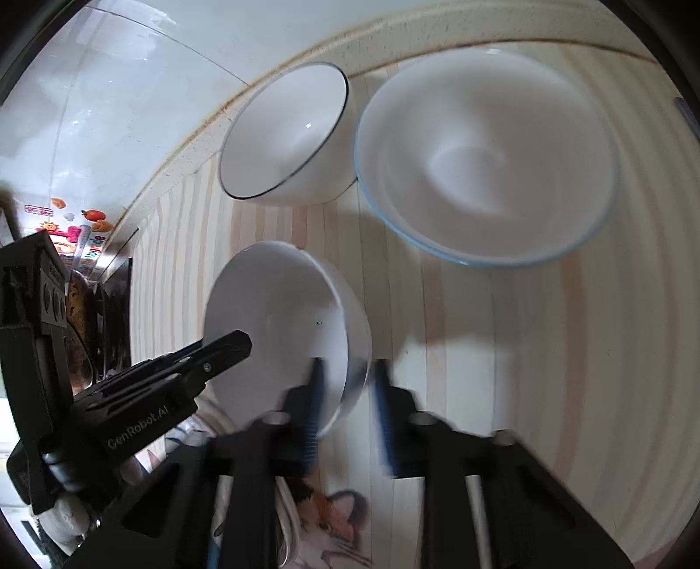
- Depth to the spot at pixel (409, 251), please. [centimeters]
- 16.5 cm.
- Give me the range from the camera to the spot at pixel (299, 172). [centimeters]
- 13.5 cm.
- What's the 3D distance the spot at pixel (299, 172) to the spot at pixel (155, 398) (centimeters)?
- 13.1 cm.
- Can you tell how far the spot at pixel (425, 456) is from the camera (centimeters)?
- 6.2 cm.
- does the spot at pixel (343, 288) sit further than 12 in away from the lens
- No.
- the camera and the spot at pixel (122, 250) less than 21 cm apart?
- No.
